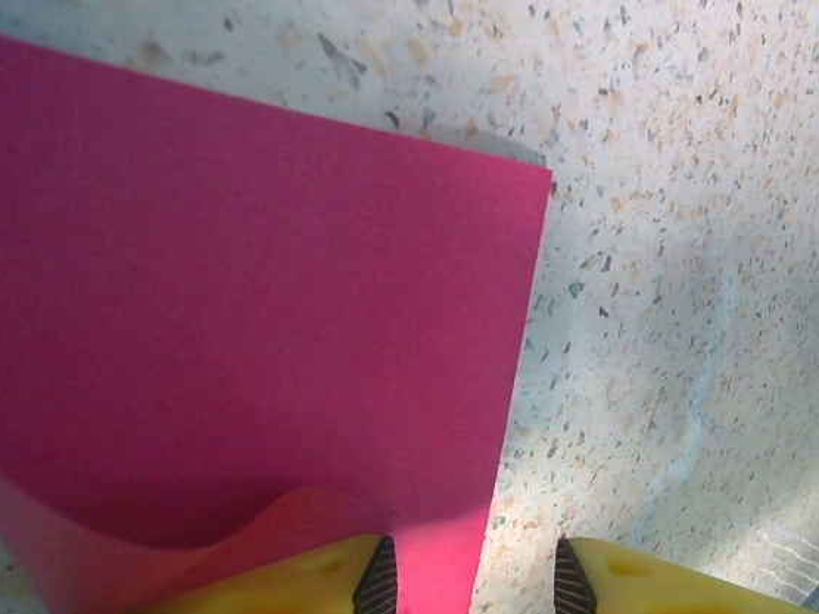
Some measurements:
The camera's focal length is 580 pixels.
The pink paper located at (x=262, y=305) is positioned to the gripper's left.
